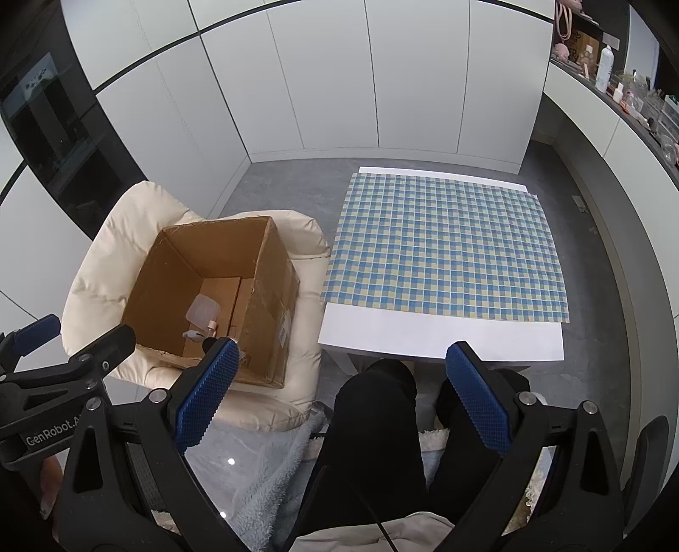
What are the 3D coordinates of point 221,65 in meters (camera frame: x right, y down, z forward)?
(-0.667, -1.134, 1.022)

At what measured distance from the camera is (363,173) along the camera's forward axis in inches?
29.25

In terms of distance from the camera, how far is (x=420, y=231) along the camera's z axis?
60.5cm

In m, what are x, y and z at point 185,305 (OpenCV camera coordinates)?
(-0.396, 0.097, 0.580)

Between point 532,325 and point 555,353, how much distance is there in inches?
3.42

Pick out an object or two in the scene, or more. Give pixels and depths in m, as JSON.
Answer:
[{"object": "desk", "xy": [441, 340], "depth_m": 0.464}]

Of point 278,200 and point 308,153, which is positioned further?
point 308,153

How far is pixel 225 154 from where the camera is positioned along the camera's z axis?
54.07 inches

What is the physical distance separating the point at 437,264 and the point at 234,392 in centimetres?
50.9

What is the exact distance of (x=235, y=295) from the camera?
0.62 m

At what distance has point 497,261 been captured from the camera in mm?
531

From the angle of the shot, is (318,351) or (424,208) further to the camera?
(424,208)

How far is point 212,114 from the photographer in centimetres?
117.2

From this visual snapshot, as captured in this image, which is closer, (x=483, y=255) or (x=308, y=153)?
(x=483, y=255)

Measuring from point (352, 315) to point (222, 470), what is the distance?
2.799 ft

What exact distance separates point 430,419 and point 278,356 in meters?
0.63

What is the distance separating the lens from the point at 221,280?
645 mm

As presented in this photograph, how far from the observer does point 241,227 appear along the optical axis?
0.48 m
